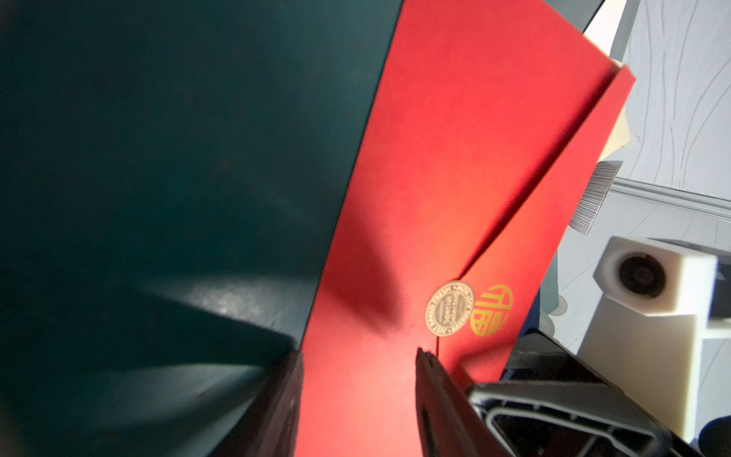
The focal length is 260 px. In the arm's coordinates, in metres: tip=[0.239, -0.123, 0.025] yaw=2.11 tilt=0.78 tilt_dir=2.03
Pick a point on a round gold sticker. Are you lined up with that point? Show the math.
Round gold sticker: at (450, 307)
Spot straight below the gripper: (357, 360)
Gap right in the image: about 0.040 m
Gap up in the image: about 0.008 m
Image right, in the arm's axes = (cos(yaw), sin(yaw)) = (cos(2.11), sin(2.11)) = (-0.513, 0.858)
Image up, in the arm's axes = (-sin(yaw), cos(yaw)) = (-0.858, -0.513)
Move = gap right * image right + gap up * image up = 0.040 * (-0.513, 0.858) + 0.008 * (-0.858, -0.513) = (-0.027, 0.030) m
Target = tip + move = (0.239, -0.123) + (-0.027, 0.030) = (0.212, -0.093) m
Distance to move = sqrt((-0.027)^2 + 0.030^2) = 0.040 m
Lined up (within 0.02 m)? 0.040 >= 0.02, so no
